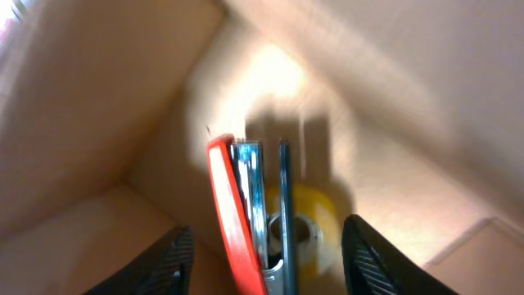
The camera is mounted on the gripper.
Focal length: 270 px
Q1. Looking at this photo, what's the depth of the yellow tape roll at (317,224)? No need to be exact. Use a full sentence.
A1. The picture puts the yellow tape roll at (317,224) at a depth of 15 centimetres.

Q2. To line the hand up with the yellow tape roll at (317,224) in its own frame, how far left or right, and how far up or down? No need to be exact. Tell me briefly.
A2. Shift 3 centimetres to the right and 3 centimetres down.

